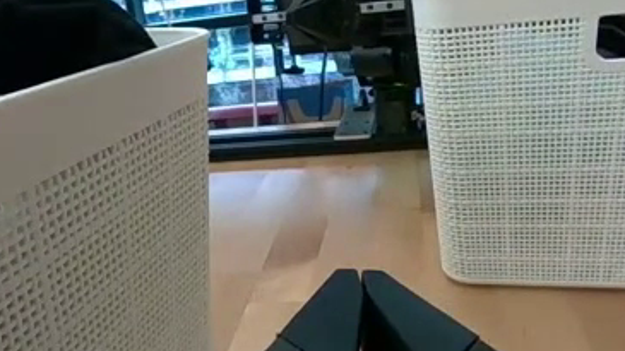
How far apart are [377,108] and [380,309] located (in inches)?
27.04

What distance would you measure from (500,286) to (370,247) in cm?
12.4

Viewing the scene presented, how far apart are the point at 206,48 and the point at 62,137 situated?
0.10 m

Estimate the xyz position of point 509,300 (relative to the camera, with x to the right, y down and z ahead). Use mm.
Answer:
(143, 91, 404)

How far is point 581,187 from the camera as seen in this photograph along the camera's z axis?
0.38m

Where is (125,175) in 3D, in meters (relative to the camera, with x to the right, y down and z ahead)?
(-0.065, 0.000, 0.189)

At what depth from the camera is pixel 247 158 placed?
79.1cm

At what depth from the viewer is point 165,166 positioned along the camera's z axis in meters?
0.22

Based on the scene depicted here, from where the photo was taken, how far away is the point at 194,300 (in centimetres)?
26.2

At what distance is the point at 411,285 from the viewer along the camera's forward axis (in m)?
0.44

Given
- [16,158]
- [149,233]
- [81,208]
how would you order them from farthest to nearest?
[149,233] → [81,208] → [16,158]

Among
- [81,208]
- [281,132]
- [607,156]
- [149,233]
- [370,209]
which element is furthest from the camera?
[281,132]

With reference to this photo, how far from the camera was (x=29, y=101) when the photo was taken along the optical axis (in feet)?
0.46

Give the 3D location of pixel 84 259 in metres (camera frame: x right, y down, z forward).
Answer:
(-0.073, 0.027, 0.174)

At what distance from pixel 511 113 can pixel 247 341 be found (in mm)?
236

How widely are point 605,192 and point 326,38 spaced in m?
0.31

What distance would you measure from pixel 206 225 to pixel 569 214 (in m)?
0.26

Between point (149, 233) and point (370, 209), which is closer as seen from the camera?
point (149, 233)

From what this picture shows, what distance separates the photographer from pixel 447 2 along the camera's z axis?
0.34 metres

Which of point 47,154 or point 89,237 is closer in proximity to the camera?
point 47,154

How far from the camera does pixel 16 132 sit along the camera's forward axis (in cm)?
13.6

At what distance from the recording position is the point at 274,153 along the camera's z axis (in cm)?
78.6

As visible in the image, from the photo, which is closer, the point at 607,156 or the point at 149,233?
the point at 149,233
